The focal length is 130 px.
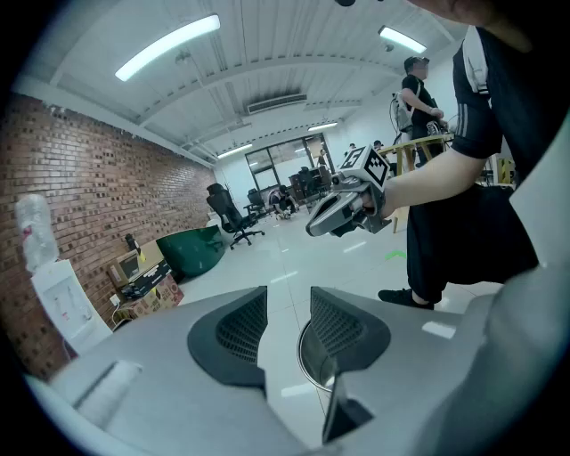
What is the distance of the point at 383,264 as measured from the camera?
2.603 ft

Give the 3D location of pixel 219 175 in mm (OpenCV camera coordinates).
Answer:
(-2572, -1837, 4592)

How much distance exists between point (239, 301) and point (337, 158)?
585.2 cm

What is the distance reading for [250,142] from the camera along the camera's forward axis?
4326mm

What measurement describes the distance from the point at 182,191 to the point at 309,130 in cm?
479.0

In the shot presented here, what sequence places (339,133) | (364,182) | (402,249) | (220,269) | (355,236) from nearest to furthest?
(364,182) < (402,249) < (355,236) < (220,269) < (339,133)

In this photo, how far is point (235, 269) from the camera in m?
1.50

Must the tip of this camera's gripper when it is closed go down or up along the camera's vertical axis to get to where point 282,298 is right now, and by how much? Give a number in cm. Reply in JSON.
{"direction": "down", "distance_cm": 45.8}

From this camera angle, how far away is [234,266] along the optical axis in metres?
1.58

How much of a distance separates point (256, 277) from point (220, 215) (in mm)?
1392

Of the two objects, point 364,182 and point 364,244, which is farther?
point 364,244

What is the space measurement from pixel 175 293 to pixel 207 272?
1.893 feet

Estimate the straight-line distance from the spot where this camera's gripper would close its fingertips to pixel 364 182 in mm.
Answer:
200

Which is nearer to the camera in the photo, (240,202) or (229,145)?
(229,145)

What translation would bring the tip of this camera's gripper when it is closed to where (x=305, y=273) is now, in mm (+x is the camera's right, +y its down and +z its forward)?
(137, 349, 923)

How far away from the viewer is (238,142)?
12.756ft

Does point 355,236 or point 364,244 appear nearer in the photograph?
point 364,244

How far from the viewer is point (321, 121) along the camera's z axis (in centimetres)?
424.2

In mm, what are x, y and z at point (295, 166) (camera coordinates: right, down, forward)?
(283, -2215, 4925)

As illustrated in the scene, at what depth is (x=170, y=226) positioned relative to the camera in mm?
1816

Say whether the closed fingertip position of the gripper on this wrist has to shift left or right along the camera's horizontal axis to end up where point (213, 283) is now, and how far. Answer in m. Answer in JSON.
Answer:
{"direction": "left", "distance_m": 0.835}

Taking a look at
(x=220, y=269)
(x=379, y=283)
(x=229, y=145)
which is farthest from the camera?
(x=229, y=145)

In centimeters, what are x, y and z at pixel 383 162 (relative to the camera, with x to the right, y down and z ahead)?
(17.6, -11.3, 20.5)

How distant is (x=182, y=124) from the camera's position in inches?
76.92

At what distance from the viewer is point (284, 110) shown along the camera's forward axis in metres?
2.95

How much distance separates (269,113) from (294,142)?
200.8 centimetres

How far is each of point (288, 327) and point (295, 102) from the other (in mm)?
3879
